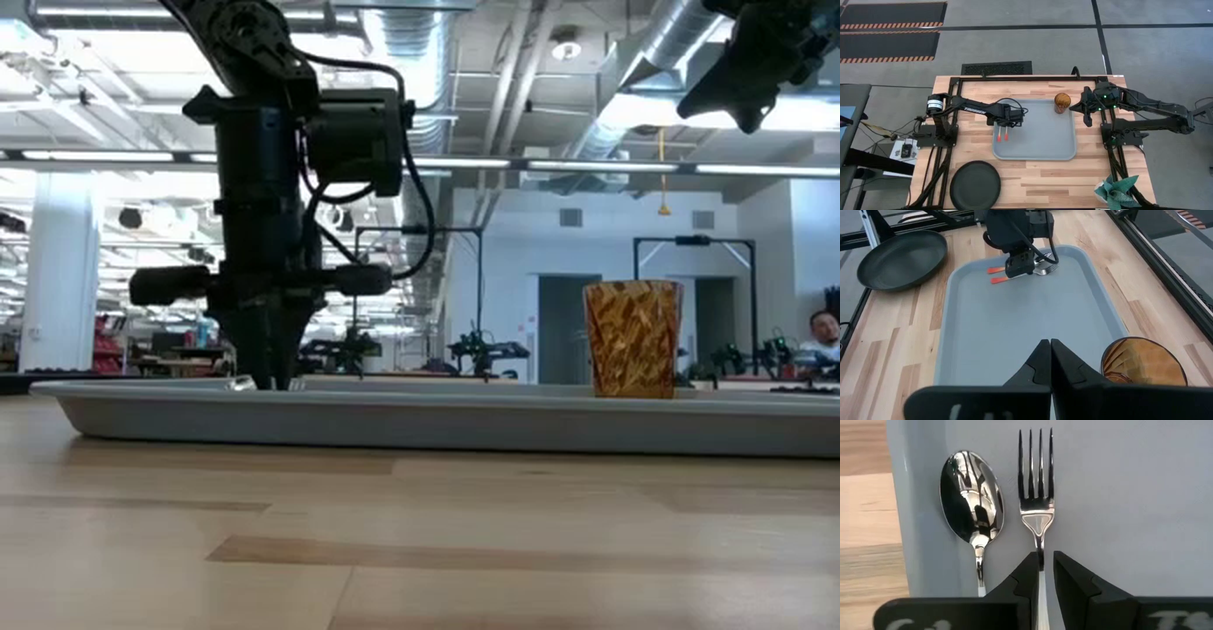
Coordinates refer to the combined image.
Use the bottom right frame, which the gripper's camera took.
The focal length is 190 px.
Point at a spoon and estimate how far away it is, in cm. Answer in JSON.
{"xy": [971, 499], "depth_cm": 10.2}
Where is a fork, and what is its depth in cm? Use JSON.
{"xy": [1037, 505], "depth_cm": 10.9}
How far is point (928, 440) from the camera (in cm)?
10.4
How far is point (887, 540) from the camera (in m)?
0.115
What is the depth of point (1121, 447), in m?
0.114
